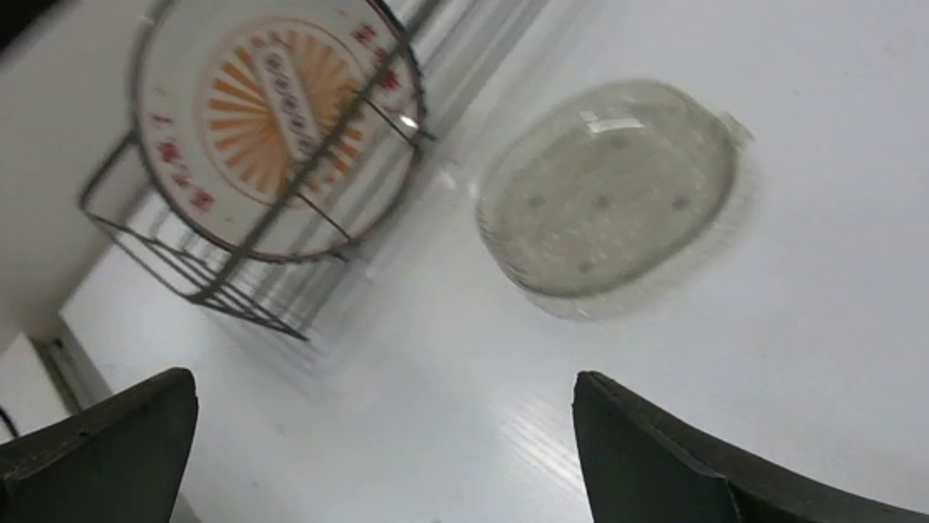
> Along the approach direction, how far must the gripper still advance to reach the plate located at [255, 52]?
12.3in.
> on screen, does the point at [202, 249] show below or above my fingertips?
Above.
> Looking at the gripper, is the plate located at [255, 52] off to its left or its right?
Left.
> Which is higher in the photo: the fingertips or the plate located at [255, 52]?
The plate located at [255, 52].
